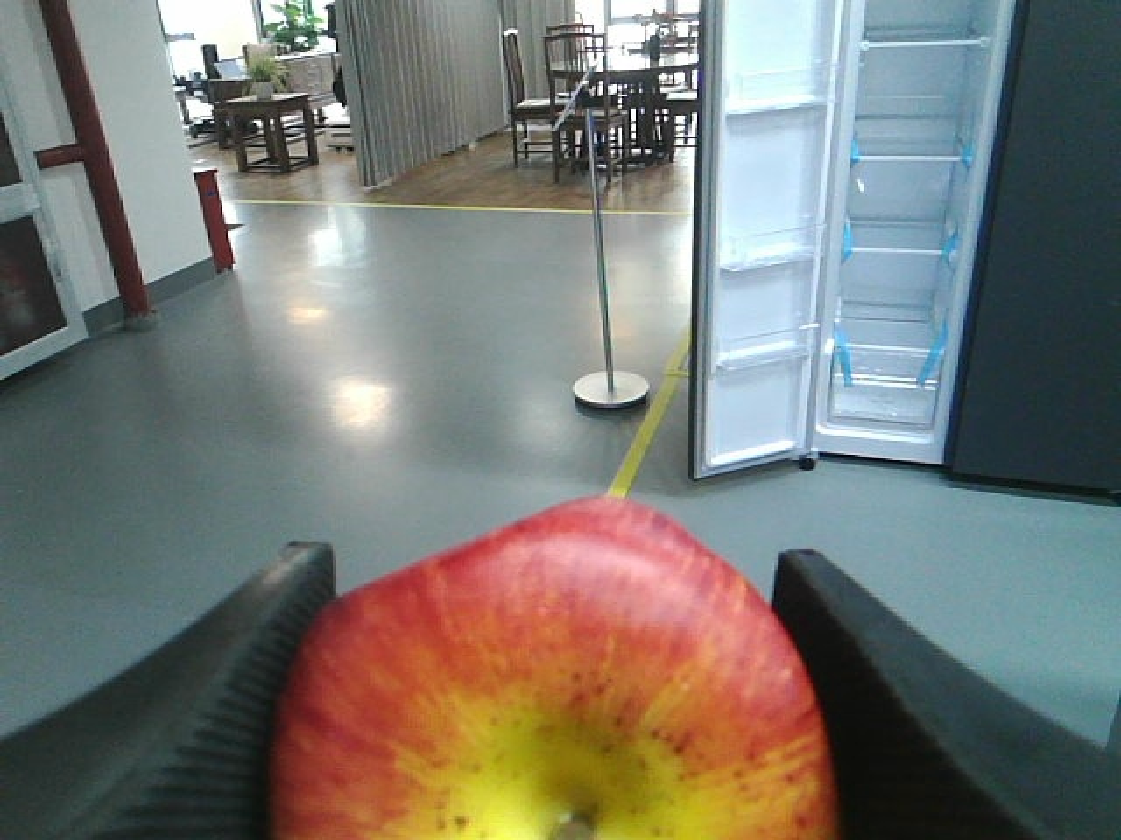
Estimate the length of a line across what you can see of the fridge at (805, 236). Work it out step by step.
True size ~ 73.7 cm
Opposite edges: (695, 231), (975, 244)
Apparent size = sqrt((975 - 695)**2 + (244 - 231)**2) = 280 px
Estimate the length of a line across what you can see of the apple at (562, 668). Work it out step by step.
True size ~ 5.6 cm
Opposite edges: (293, 668), (803, 668)
Apparent size = 803 - 293 = 510 px
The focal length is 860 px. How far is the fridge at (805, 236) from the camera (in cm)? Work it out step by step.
Distance from the camera = focal length * true size / apparent size = 860 * 73.7 / 280 = 226.4 cm
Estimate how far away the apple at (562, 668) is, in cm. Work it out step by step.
Distance from the camera = focal length * true size / apparent size = 860 * 5.6 / 510 = 9.4 cm
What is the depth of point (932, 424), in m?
2.46
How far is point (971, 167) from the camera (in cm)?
217.3
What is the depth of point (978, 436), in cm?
232.3
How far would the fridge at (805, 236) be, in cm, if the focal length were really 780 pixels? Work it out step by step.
Distance from the camera = focal length * true size / apparent size = 780 * 73.7 / 280 = 205.3 cm
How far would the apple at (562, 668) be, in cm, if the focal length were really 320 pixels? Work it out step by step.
Distance from the camera = focal length * true size / apparent size = 320 * 5.6 / 510 = 3.5 cm
